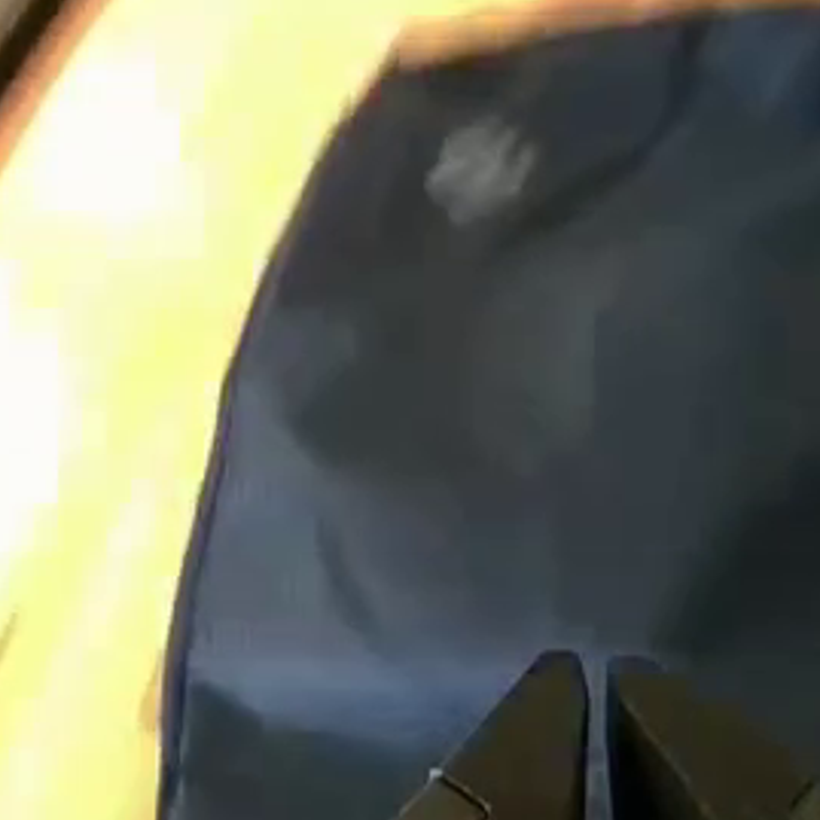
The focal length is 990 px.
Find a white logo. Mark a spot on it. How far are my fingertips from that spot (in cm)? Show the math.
Where the fingertips would meet: pixel (595, 697), depth ≈ 11.0 cm
White logo: pixel (486, 160), depth ≈ 32.5 cm
Forward = object depth - fingertip depth = 32.5 - 11.0 = 21.5 cm
Right of the fingertips ≈ -1.6 cm
Down from the fingertips ≈ -13.9 cm
Total distance = √(forward² + right² + down²) = √(21.5² + (-1.6)² + (-13.9)²) = 25.7 cm
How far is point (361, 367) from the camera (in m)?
0.30
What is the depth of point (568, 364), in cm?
28.6
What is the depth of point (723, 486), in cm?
25.6
